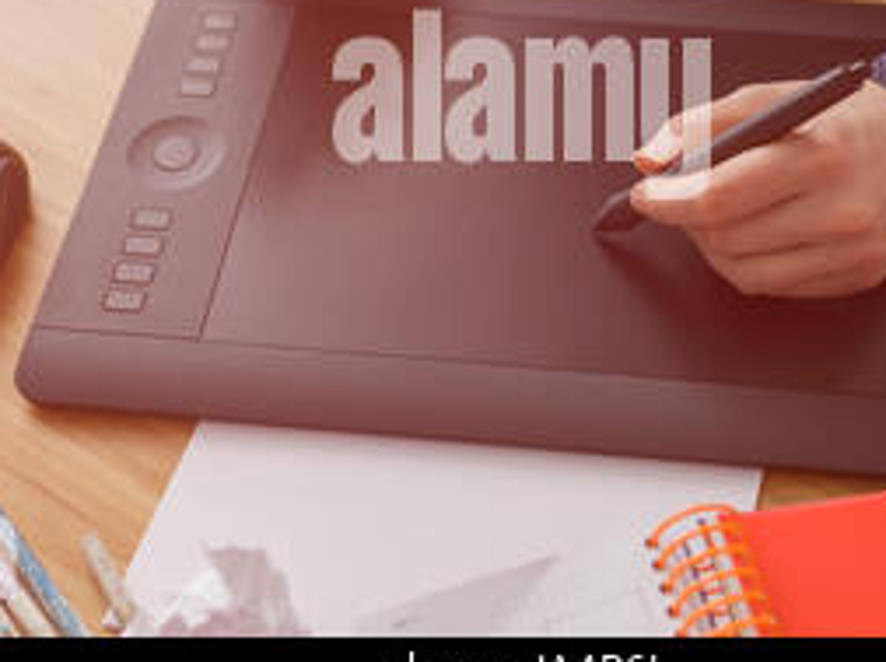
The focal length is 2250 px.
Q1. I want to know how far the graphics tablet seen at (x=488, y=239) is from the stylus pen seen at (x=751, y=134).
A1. Approximately 4.5 in

